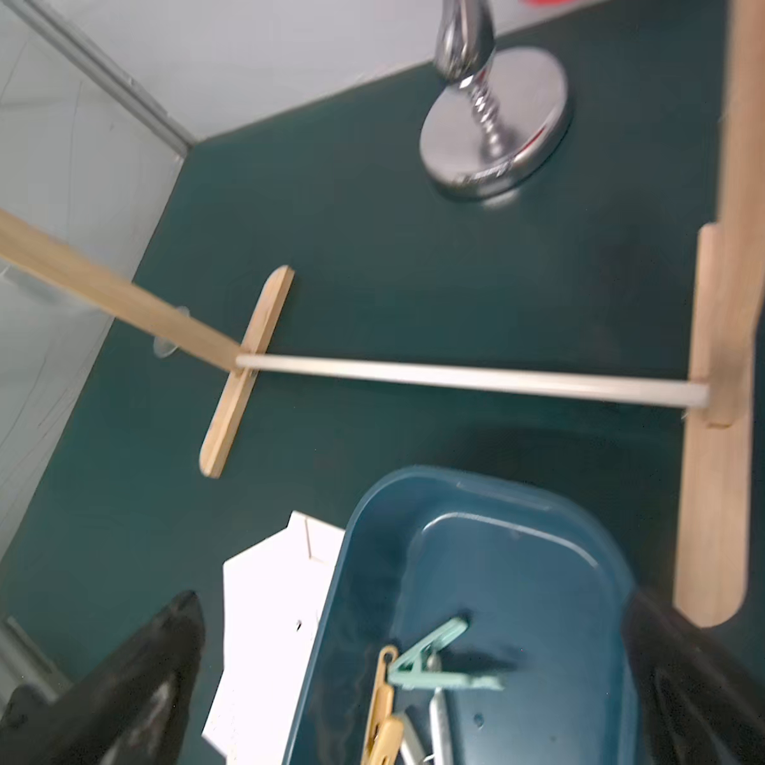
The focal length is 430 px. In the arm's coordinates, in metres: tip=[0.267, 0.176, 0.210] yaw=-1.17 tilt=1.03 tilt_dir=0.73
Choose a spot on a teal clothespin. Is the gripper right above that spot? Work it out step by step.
Teal clothespin: at (405, 673)
Going straight down, the gripper lands at: (573, 617)
Error right in the picture ≈ -0.107 m
Error up in the picture ≈ -0.031 m
Picture right, in the arm's axes = (cos(yaw), sin(yaw)) = (cos(-1.17), sin(-1.17)) = (0.390, -0.921)
Picture up, in the arm's axes = (-sin(yaw), cos(yaw)) = (0.921, 0.390)
Move = error right * picture right + error up * picture up = -0.107 * (0.390, -0.921) + (-0.031) * (0.921, 0.390) = (-0.070, 0.086) m
Target = tip + move = (0.267, 0.176) + (-0.070, 0.086) = (0.197, 0.262) m
Distance to move = sqrt((-0.070)^2 + 0.086^2) = 0.111 m
Lined up (within 0.02 m)? 0.111 >= 0.02, so no
